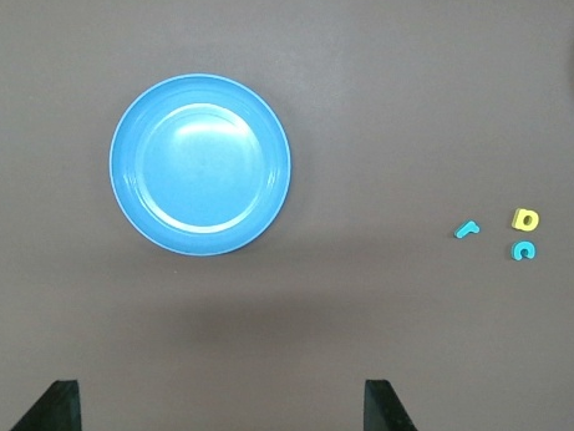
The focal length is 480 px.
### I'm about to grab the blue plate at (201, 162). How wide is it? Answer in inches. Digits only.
8

